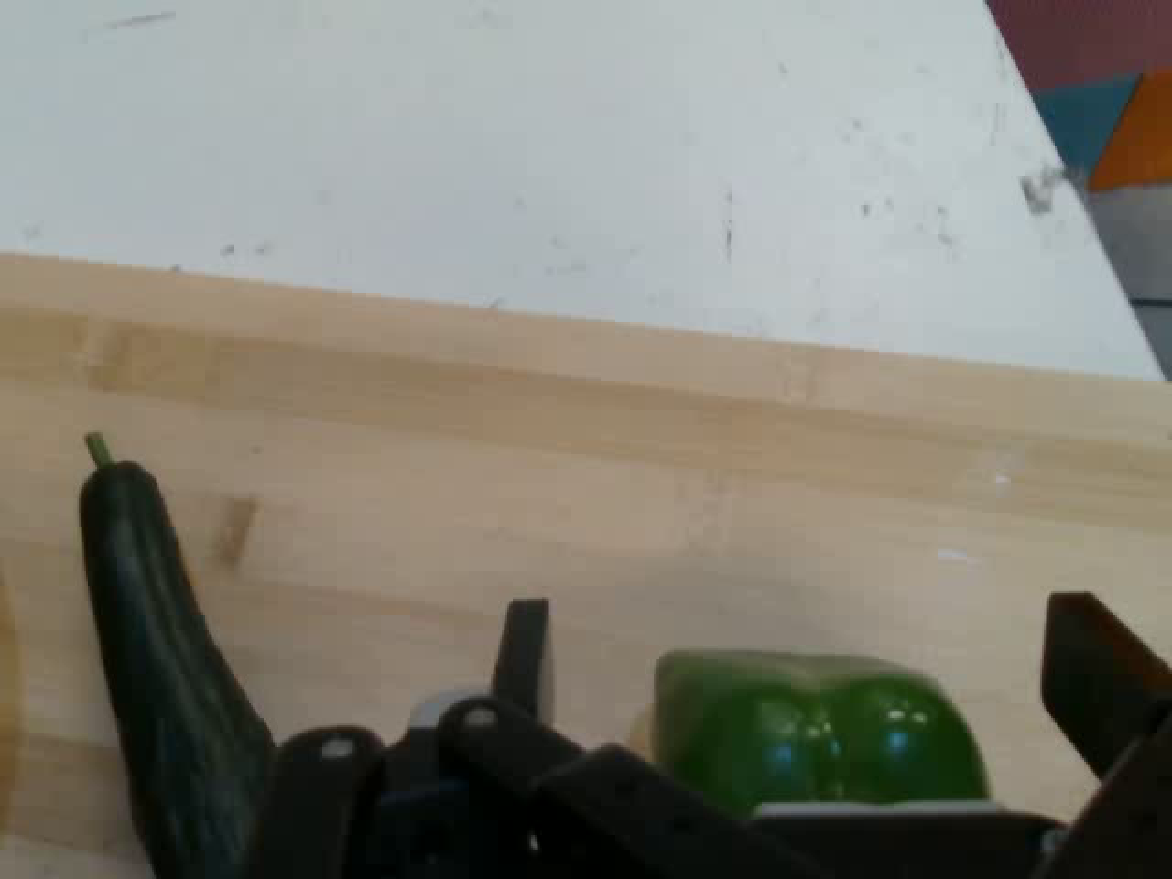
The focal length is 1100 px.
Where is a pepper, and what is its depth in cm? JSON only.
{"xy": [815, 731], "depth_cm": 17.8}
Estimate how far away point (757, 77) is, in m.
0.376
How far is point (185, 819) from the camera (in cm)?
23.0
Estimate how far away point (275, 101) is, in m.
0.389
